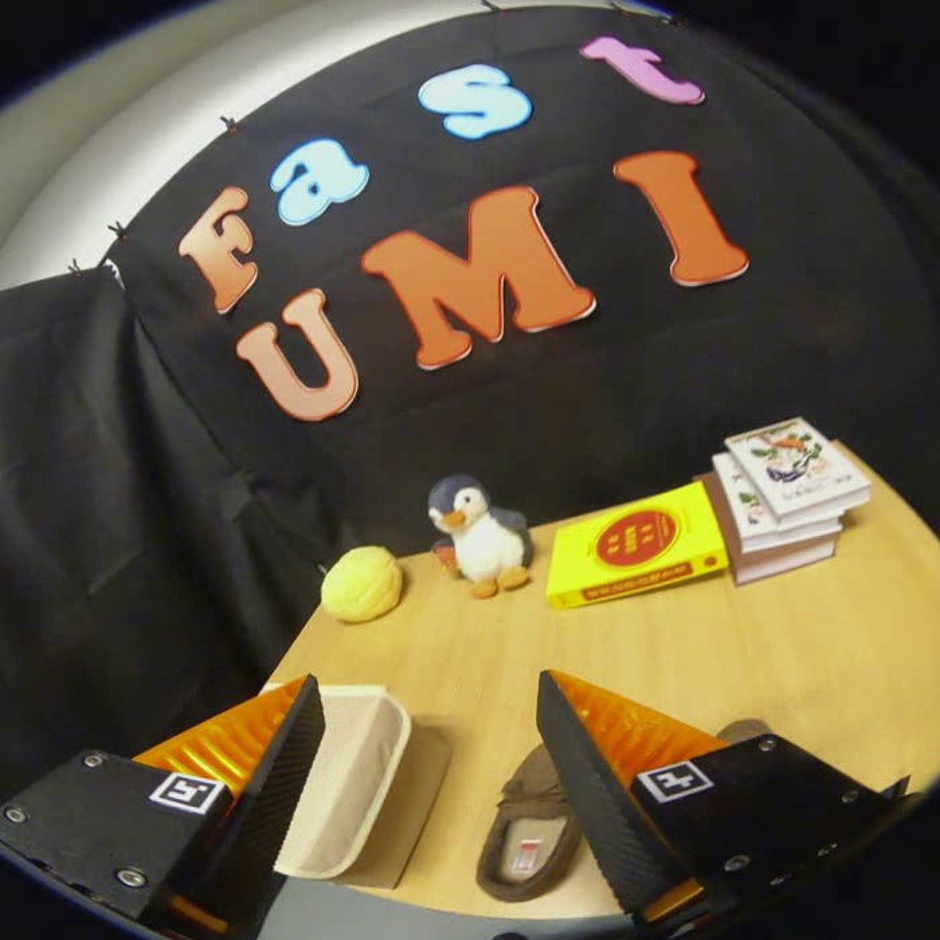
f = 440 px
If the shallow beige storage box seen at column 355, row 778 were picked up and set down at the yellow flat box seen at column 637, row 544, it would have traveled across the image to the right.
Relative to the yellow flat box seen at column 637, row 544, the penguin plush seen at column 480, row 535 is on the left in the image.
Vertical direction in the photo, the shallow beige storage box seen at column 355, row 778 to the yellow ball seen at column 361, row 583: up.
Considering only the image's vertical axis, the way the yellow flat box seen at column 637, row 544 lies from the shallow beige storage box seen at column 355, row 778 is up.
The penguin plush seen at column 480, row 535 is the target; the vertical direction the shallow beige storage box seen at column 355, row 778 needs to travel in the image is up.
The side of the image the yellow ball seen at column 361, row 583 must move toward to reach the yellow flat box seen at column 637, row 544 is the right.
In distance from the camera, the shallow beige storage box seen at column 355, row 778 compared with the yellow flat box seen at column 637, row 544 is closer.
